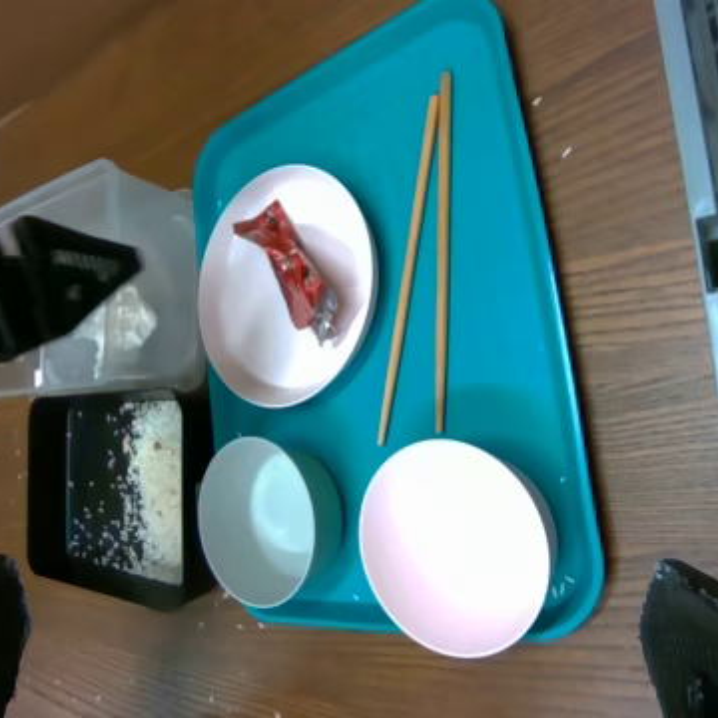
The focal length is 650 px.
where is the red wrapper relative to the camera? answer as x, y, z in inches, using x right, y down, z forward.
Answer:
(-2.0, -3.9, 20.1)
